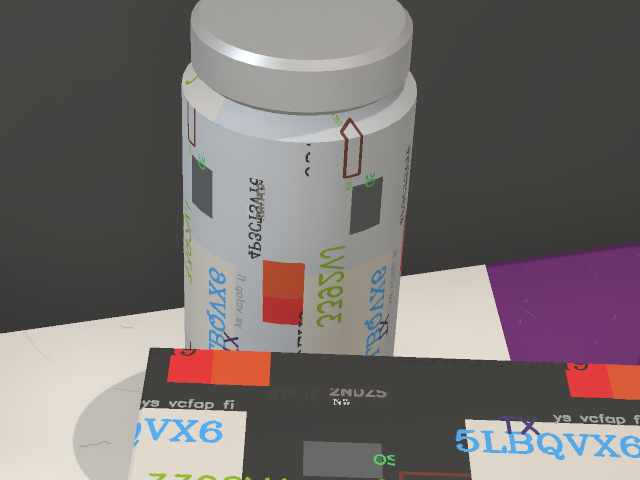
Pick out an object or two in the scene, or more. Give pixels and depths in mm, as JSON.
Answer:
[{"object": "jar", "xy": [296, 174], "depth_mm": 354}]

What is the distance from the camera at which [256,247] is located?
0.369 meters

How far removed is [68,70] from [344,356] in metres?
0.135

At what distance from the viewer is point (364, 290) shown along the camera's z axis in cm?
38.3

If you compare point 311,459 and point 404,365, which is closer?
point 311,459

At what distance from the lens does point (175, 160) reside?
44.9cm

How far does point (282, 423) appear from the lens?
322 mm

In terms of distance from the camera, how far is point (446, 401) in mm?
331

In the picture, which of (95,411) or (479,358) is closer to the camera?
(95,411)

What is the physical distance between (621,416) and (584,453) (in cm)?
1.7

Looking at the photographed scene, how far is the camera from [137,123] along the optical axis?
1.436ft

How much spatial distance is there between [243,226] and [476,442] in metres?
0.086

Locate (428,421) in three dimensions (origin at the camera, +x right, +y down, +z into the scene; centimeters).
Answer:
(2.4, 4.1, 32.5)

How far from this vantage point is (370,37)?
0.353m

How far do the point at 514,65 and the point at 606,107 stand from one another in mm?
41

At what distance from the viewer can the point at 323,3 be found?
0.368 m

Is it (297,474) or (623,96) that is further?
(623,96)

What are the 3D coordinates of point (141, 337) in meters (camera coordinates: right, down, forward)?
(-0.058, 0.032, 0.467)
